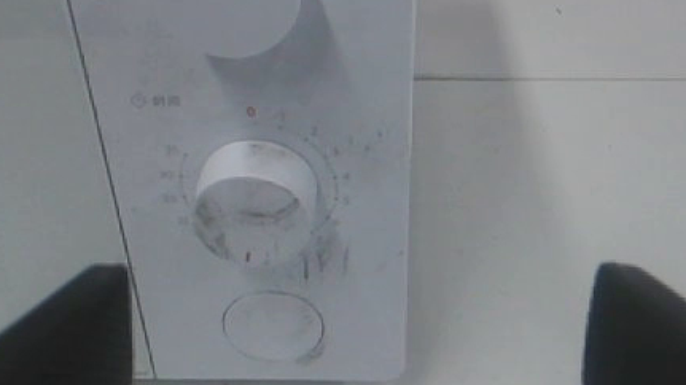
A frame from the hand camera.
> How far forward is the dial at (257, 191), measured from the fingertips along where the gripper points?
About 104 millimeters along the axis.
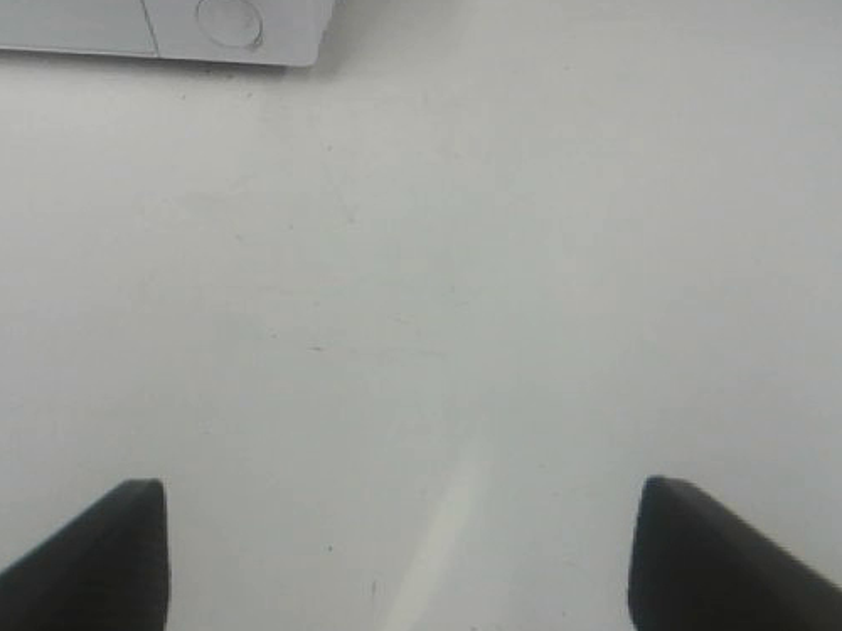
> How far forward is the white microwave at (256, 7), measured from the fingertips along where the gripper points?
About 385 millimeters along the axis.
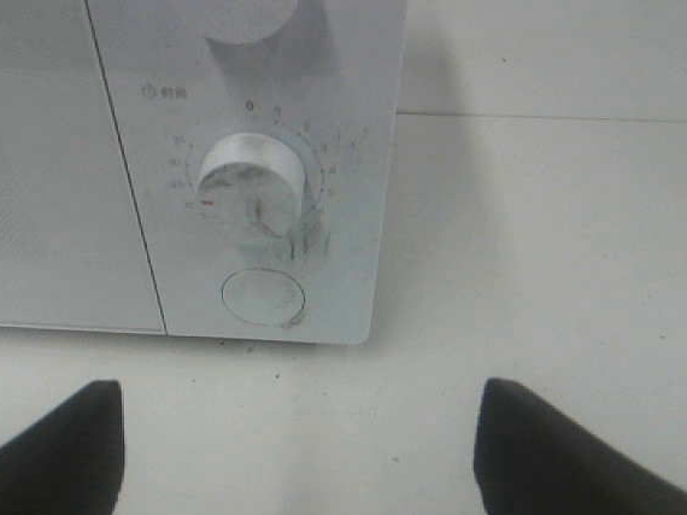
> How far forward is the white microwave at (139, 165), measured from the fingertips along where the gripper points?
About 113 millimeters along the axis.
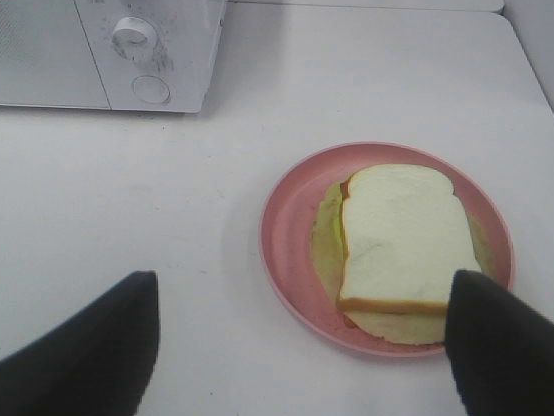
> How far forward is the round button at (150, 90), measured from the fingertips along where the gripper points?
About 398 millimeters along the axis.
